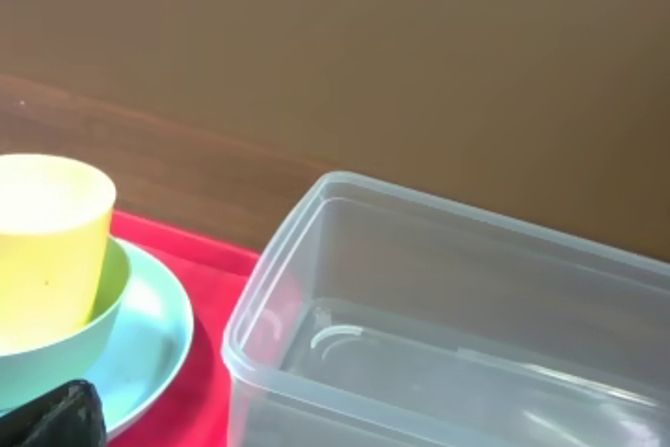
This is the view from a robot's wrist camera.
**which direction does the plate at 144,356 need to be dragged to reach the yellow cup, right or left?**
left

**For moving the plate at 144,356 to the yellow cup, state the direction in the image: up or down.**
up

